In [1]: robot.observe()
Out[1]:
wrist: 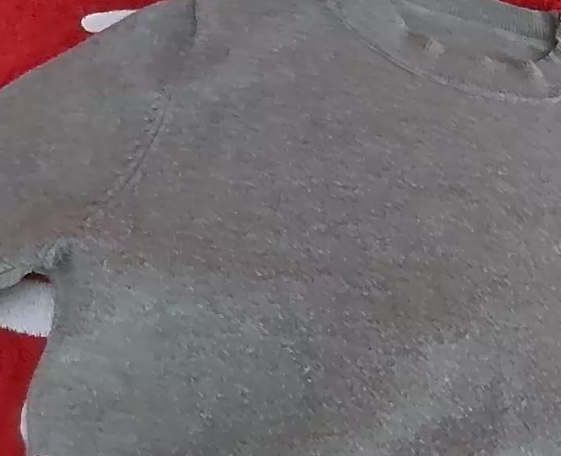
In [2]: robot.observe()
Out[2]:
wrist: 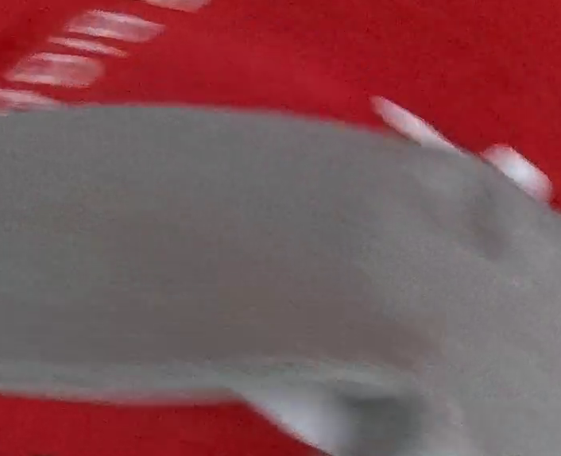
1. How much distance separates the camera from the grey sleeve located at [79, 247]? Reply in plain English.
The camera is separated from the grey sleeve located at [79, 247] by 17.3cm.
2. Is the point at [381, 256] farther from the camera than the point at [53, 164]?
yes
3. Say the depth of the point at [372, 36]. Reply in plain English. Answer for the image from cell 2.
From the lens, the point at [372, 36] is about 28.2cm away.
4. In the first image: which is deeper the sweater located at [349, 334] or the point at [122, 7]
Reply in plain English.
Between the sweater located at [349, 334] and the point at [122, 7], the one lying at greater depth is the point at [122, 7].
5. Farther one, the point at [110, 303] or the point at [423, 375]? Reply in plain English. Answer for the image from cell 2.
As for the point at [110, 303] and the point at [423, 375], the farther away is the point at [423, 375].
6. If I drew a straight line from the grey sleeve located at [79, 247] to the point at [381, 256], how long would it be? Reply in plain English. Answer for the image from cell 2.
The distance of the grey sleeve located at [79, 247] from the point at [381, 256] is about 12.8cm.
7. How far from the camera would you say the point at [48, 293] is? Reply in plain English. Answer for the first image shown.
Relative to the camera, the point at [48, 293] sits at a depth of 22.2cm.
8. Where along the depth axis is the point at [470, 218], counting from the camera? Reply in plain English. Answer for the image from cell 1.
The camera is separated from the point at [470, 218] by 22.9cm.
